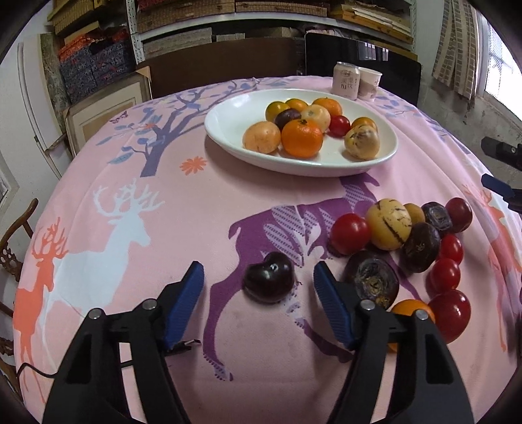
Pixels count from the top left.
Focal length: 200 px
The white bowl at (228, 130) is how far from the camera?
Approximately 24.4 centimetres.
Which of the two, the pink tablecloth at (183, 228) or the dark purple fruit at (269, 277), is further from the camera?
The pink tablecloth.
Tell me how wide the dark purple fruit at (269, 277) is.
Approximately 3.4 centimetres.
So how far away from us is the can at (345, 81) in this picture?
Approximately 35.0 centimetres.
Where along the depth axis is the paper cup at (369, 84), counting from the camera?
Approximately 35.6 centimetres.
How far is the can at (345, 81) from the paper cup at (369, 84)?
Approximately 7.6 centimetres.
